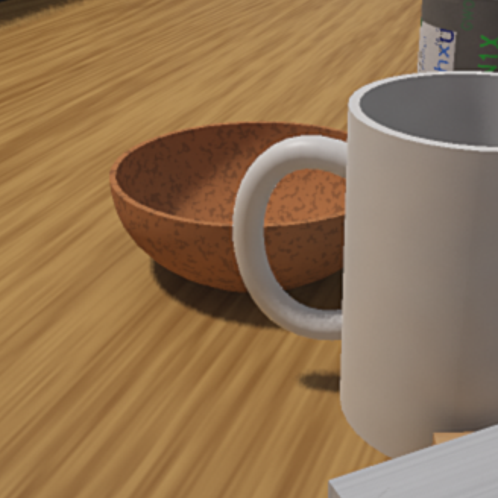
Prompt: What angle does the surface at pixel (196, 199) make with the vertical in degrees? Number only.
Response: 45

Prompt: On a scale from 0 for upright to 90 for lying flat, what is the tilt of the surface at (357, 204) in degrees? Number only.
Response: 0

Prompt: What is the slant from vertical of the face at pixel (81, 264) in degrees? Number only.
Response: 90

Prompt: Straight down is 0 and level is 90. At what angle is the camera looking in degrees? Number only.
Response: 64

